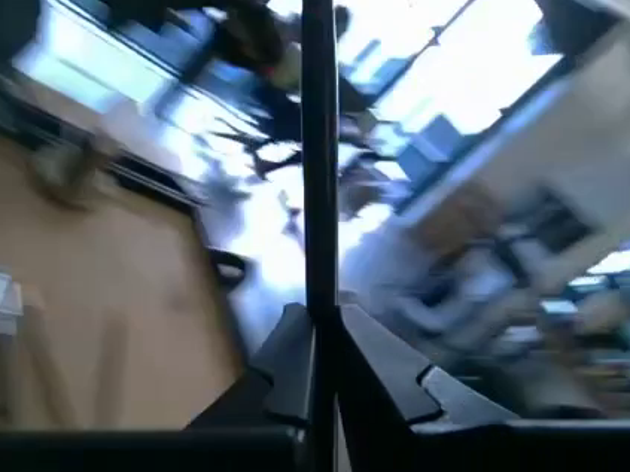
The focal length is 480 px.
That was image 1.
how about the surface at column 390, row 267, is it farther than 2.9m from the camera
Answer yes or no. yes
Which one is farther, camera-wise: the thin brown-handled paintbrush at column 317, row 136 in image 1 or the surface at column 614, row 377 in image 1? surface at column 614, row 377 in image 1
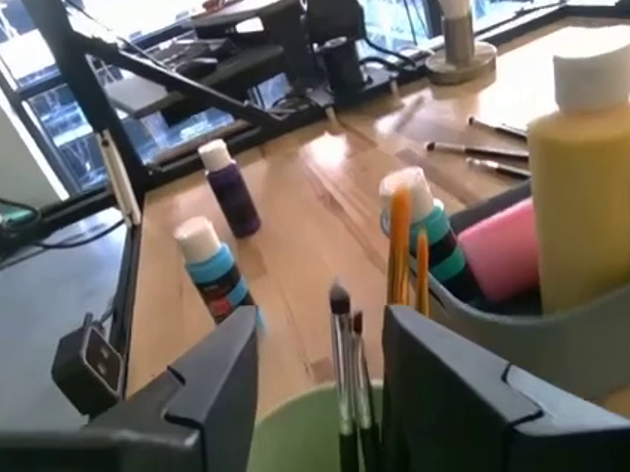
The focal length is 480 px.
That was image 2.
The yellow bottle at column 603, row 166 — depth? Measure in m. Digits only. 0.19
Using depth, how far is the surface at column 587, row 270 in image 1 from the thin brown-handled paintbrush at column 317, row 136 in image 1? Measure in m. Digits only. 3.89
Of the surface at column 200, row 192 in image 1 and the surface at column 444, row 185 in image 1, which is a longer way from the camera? surface at column 444, row 185 in image 1
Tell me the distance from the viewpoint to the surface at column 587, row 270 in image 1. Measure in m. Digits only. 3.48
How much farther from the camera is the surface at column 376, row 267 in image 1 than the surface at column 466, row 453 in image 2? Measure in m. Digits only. 4.10
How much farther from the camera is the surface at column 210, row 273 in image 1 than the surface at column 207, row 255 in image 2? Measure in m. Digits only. 0.39
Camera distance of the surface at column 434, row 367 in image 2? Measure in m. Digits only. 0.08
